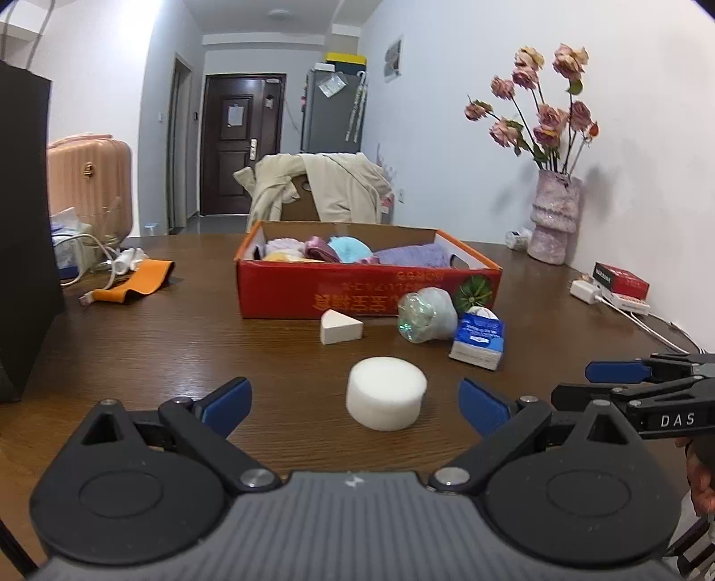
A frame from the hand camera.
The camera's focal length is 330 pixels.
From where the picture was taken, point (212, 68) is about 3.56 m away.
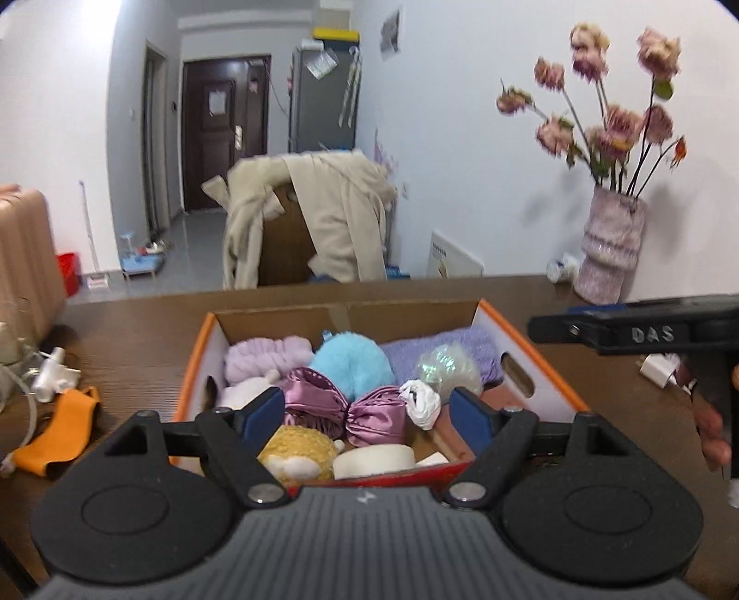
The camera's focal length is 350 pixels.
From where the picture was taken, point (292, 234) is about 1.04 m away.
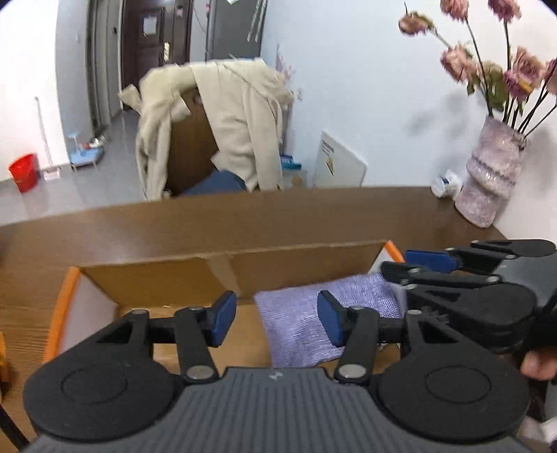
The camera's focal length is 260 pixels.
From where the picture was taken, point (321, 164) is about 1.36 m away.
